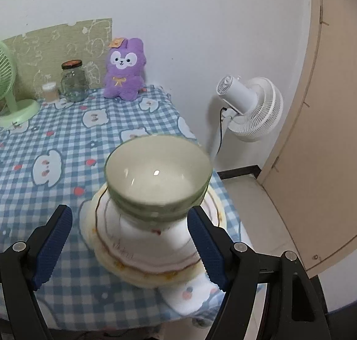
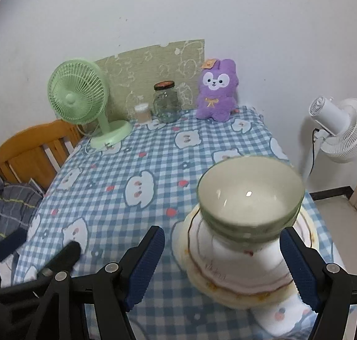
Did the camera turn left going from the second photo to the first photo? No.
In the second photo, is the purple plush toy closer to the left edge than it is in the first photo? No.
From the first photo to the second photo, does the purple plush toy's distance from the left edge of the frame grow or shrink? Grow.
